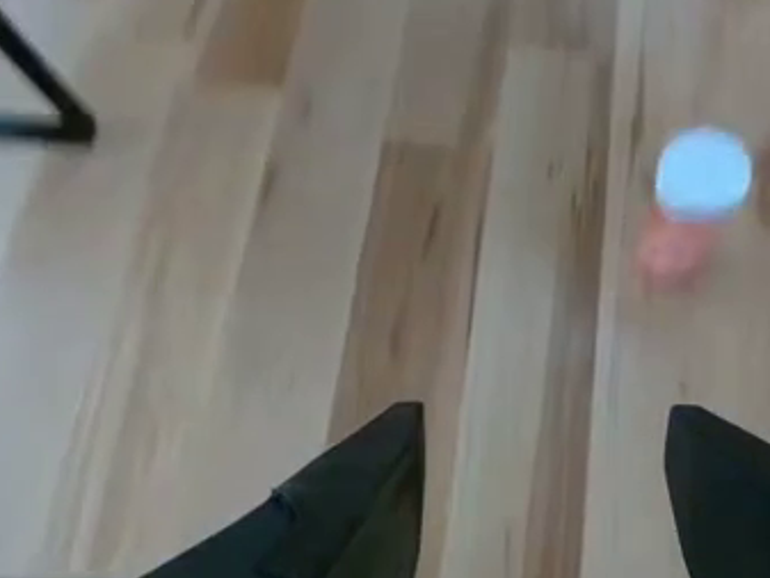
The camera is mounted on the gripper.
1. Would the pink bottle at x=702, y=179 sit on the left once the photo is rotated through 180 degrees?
yes
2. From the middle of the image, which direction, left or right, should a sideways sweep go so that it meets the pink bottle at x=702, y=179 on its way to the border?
right
